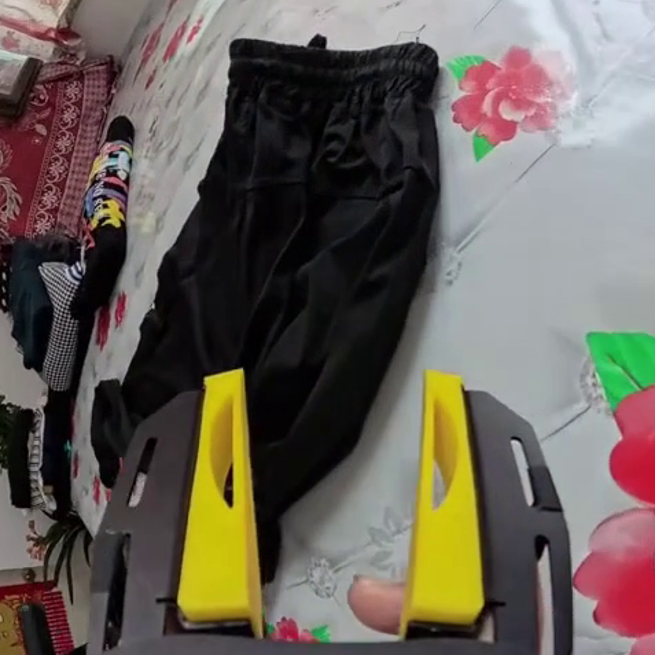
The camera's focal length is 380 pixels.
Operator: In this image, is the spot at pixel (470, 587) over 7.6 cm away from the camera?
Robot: Nope.
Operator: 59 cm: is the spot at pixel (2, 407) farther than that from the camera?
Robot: Yep.
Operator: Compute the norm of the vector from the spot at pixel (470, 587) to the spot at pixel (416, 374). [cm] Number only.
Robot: 14.4
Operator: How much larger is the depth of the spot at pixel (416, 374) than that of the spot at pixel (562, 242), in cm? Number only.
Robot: 4.3
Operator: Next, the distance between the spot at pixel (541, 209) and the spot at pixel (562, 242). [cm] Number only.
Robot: 1.9
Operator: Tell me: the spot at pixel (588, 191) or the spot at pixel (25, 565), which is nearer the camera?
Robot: spot at pixel (588, 191)
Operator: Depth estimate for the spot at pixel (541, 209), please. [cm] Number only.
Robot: 16.1
